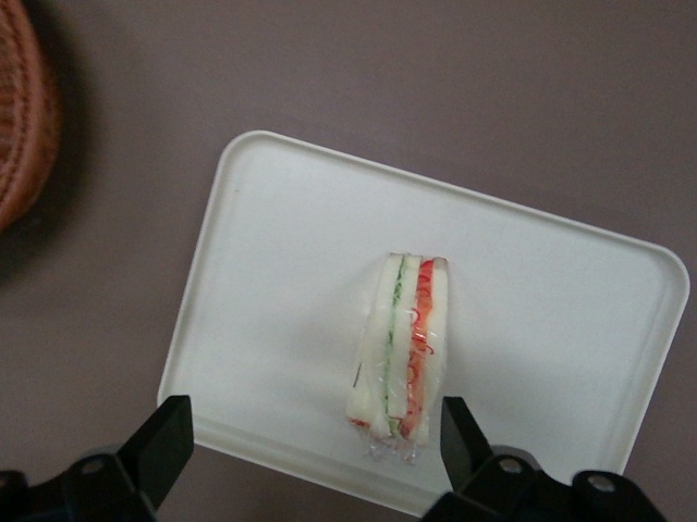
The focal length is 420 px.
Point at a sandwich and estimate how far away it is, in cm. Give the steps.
Location: (404, 353)
Edges: (359, 346), (444, 364)
Span in the image = sqrt((444 - 359)^2 + (364 - 346)^2) = 87 px
Actual span ≈ 6.1 cm
Depth = focal length * actual span / span in the image = 420 * 6.1 / 87 = 29.4 cm
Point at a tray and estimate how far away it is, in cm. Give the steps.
Location: (272, 283)
Edges: (189, 278), (644, 412)
Span in the image = sqrt((644 - 189)^2 + (412 - 278)^2) = 474 px
Actual span ≈ 38.1 cm
Depth = focal length * actual span / span in the image = 420 * 38.1 / 474 = 33.8 cm
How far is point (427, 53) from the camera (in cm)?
33.2
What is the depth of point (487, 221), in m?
0.333
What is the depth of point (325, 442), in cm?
35.4
